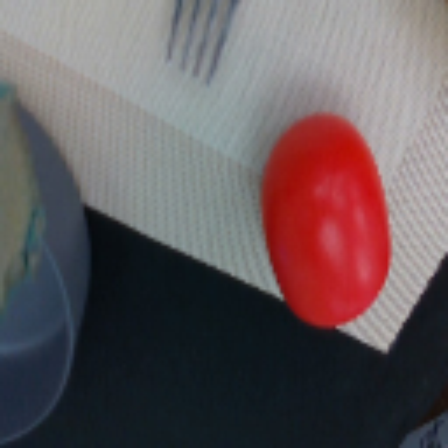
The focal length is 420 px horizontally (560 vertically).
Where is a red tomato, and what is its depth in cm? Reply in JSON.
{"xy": [327, 218], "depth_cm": 16.5}
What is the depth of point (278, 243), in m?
0.17
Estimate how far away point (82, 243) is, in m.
0.19
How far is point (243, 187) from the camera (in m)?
0.20
